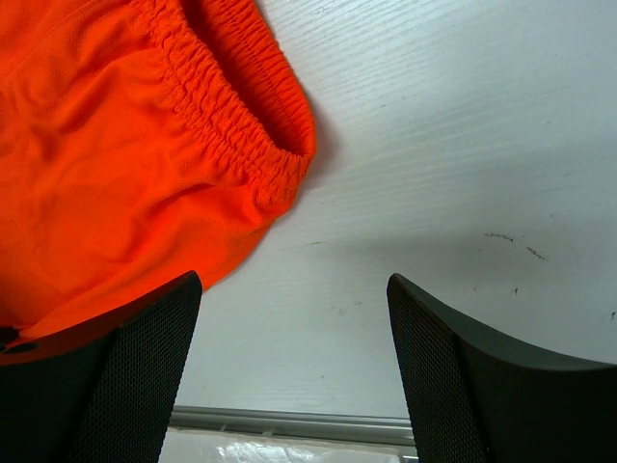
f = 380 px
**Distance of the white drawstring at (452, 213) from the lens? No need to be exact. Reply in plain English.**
No white drawstring in view, so I can't say.

**Where in the image do you see the stretchy waistband, and how far from the camera (in mm)?**
(235, 125), 209mm

